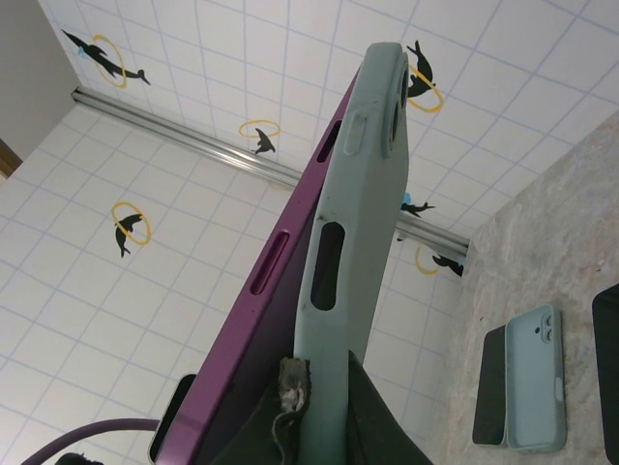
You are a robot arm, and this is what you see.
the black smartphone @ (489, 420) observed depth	44.5 cm.
